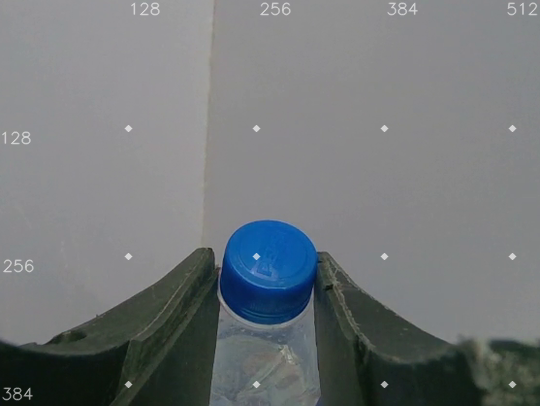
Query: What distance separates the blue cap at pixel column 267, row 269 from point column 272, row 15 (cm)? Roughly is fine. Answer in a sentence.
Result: The Euclidean distance from the blue cap at pixel column 267, row 269 to point column 272, row 15 measures 34cm.
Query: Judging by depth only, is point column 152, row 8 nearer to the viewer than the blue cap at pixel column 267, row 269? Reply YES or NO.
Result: NO
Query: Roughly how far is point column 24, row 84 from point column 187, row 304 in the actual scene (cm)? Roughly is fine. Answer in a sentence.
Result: A string stretched from point column 24, row 84 to point column 187, row 304 would measure 24cm.
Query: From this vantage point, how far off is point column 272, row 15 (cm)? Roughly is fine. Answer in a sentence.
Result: Point column 272, row 15 has a depth from the camera of 40cm.
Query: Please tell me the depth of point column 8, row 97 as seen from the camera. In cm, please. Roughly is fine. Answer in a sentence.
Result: Measured from the camera, point column 8, row 97 is 27cm away.
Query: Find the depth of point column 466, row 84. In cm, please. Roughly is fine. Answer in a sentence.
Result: The z-distance from the camera to point column 466, row 84 is 35cm.
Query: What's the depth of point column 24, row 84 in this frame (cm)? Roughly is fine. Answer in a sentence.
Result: Point column 24, row 84 lies at roughly 27cm from the camera.
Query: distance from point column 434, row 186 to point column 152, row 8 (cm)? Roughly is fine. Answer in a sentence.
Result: The 3D distance between point column 434, row 186 and point column 152, row 8 comes to 29cm.
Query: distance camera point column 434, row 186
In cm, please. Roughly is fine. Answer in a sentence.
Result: The depth of point column 434, row 186 is 39cm.
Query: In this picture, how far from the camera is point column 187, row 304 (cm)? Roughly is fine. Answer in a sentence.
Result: Point column 187, row 304 has a depth from the camera of 10cm.
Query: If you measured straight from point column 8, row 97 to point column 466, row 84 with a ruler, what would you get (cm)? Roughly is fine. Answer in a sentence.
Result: Measured in 3D, the distance from point column 8, row 97 to point column 466, row 84 is 34cm.
